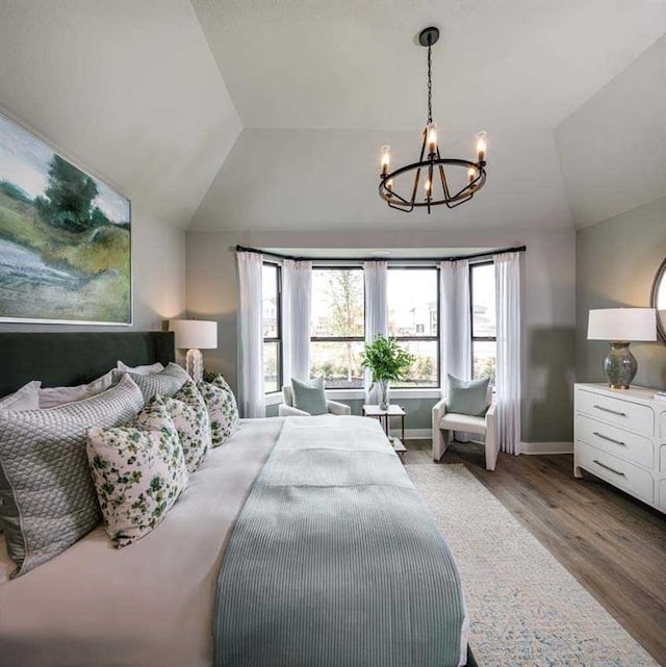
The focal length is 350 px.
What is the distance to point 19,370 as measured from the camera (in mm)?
1680

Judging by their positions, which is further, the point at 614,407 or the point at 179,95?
the point at 614,407

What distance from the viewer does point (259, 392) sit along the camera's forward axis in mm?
3957

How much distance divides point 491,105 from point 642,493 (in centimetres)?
324

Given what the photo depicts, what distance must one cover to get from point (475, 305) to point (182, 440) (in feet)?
12.8

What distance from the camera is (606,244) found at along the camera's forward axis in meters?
3.58

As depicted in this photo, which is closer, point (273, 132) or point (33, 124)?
point (33, 124)

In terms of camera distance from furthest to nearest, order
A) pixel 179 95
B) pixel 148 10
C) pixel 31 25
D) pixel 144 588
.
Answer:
pixel 179 95, pixel 148 10, pixel 31 25, pixel 144 588

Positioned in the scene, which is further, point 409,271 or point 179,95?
point 409,271

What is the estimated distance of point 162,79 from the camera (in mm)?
2178

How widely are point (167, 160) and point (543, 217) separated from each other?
12.6 ft

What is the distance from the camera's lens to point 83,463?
4.15 feet

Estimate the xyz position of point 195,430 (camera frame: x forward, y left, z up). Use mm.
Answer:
(1903, 755, -530)

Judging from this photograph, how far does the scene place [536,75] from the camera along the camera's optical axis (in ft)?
8.16

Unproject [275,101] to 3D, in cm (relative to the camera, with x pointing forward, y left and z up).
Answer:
(275, 46, 183)

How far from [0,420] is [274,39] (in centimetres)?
245

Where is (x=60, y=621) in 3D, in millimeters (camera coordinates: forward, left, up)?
(1009, 790, -836)

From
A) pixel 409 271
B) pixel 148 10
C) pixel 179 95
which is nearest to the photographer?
pixel 148 10

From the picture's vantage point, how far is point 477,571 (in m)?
2.03

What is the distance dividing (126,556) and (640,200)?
4456 millimetres

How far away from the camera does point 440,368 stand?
15.4 ft

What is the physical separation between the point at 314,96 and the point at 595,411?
3.59 metres

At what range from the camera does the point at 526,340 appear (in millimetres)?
4020
